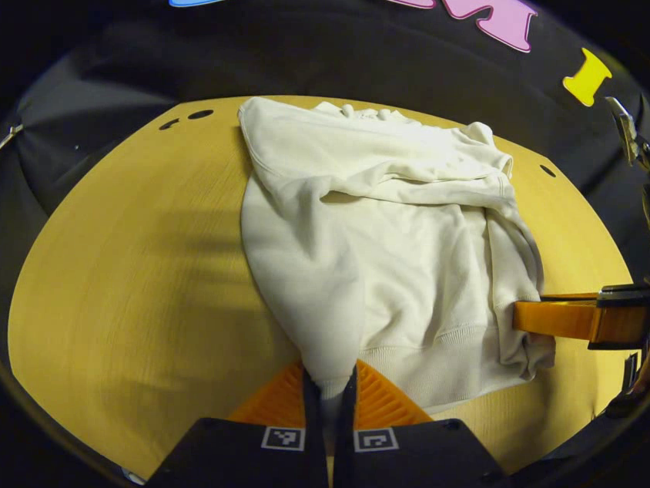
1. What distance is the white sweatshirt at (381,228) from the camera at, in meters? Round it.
0.21 m
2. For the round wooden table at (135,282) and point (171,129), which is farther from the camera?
Point (171,129)
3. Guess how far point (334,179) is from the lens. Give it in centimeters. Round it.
21 cm
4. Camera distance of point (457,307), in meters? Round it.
0.15 m
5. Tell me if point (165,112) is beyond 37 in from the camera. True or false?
False
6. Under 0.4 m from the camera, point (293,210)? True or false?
True
